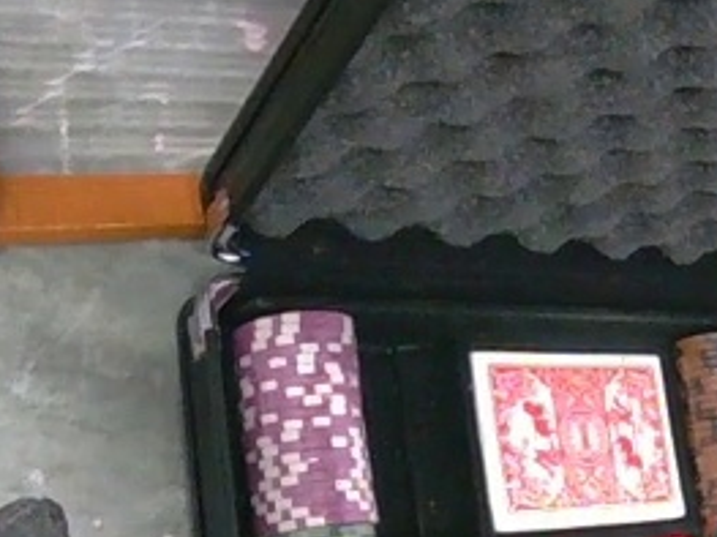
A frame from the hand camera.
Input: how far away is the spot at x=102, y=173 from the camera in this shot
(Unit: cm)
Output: Its depth is about 40.2 cm.
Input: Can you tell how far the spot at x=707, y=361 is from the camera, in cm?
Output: 45.6 cm, roughly.
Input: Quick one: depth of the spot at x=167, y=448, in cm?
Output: Roughly 38.3 cm from the viewpoint.
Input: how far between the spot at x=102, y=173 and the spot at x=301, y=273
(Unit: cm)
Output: About 7.8 cm, straight-line.
